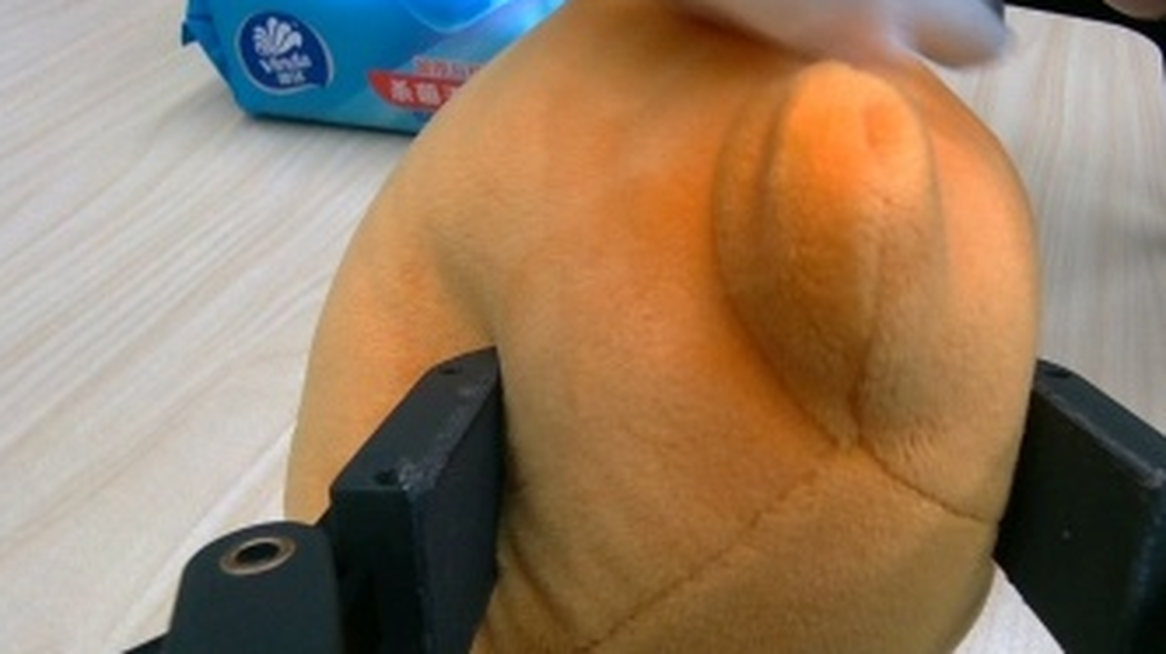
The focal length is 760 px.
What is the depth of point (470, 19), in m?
0.24
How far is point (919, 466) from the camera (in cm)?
7.4
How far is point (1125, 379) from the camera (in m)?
0.21
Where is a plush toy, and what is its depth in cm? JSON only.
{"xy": [688, 389], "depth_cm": 7.4}
